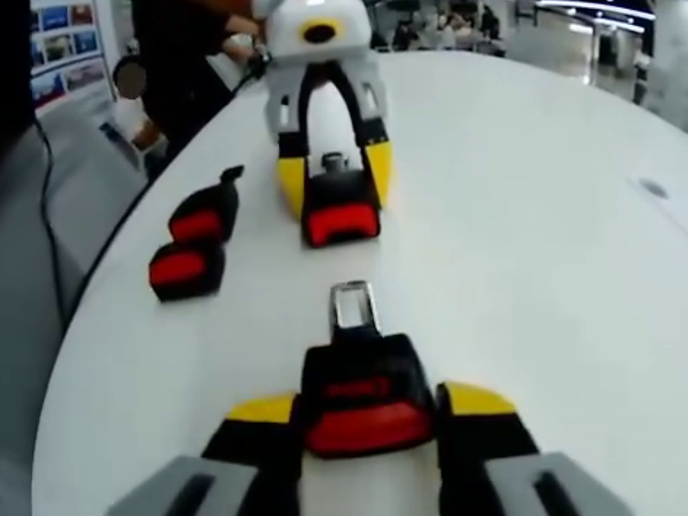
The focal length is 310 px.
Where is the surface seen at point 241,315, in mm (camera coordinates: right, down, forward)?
(-61, 34, 176)

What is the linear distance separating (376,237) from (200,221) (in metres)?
0.13

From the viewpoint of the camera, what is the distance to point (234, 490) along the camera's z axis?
0.05m

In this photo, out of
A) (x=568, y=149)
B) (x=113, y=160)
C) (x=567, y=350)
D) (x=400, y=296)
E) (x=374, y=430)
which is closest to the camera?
(x=374, y=430)

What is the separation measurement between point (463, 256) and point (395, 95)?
0.46 m

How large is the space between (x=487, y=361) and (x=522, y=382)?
0.02 meters

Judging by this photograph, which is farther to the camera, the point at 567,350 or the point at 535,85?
the point at 535,85

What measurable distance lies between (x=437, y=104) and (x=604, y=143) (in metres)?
0.28

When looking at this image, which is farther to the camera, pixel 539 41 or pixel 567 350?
pixel 539 41

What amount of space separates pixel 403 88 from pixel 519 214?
0.49m

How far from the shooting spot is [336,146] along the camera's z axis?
35.1 cm

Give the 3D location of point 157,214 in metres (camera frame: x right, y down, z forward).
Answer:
(-0.212, -0.049, 0.302)

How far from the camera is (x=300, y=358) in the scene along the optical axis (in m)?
0.15

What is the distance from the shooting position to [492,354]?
0.13 meters

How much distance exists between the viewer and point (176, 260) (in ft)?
0.58

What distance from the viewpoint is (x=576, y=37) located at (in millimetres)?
3094

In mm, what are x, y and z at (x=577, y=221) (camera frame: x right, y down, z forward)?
(184, -29, 192)

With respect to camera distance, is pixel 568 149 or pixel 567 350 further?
pixel 568 149

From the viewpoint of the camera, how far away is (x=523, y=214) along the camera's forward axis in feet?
0.68

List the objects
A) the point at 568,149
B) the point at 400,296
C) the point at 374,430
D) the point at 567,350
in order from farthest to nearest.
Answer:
the point at 568,149
the point at 400,296
the point at 567,350
the point at 374,430

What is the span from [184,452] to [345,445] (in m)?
0.09

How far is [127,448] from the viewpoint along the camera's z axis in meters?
0.11

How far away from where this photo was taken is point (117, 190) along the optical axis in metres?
0.33
